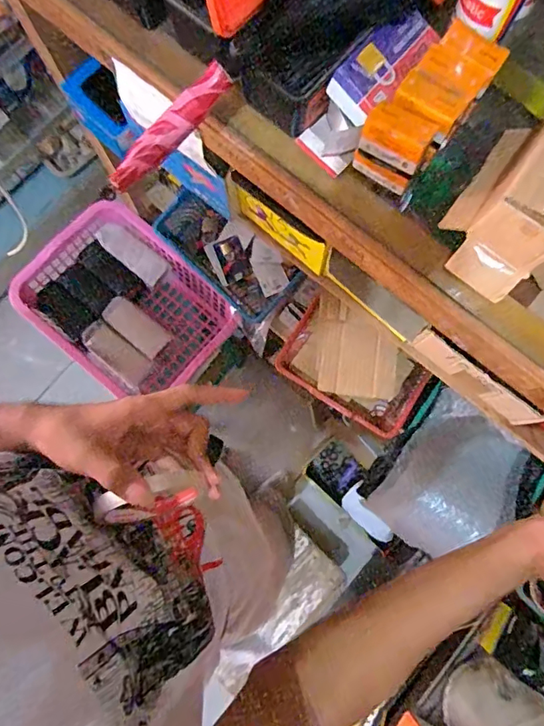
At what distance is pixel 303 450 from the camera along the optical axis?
145.8 cm

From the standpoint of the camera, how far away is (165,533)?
445 millimetres

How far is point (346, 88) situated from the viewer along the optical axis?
1.272 ft

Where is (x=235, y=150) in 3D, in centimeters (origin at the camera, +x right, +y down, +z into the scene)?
(-3.3, -19.5, 44.0)

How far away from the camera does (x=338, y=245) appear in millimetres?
442

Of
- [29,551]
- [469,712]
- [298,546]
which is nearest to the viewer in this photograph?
[29,551]

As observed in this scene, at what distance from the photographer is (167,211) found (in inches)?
36.12

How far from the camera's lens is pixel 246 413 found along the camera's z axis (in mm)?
1463

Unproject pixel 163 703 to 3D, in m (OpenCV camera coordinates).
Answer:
(-0.071, 0.224, 0.324)

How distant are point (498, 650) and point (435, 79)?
2.511 ft

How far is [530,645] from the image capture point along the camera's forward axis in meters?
0.678

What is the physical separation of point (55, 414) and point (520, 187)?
38.6 cm

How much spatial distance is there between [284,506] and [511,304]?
3.853ft

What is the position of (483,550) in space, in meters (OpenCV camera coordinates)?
(0.182, 0.160, 0.411)

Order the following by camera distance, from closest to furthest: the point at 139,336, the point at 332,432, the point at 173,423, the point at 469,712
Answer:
1. the point at 173,423
2. the point at 469,712
3. the point at 139,336
4. the point at 332,432

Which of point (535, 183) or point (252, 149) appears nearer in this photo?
point (535, 183)

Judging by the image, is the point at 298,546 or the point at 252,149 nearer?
the point at 252,149

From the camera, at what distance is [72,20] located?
0.462m

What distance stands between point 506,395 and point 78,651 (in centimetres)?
53.5

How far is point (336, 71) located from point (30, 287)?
2.867 ft

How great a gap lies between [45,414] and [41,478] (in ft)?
0.165

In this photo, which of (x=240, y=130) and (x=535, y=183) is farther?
(x=240, y=130)

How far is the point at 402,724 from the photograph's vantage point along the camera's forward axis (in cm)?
74.2
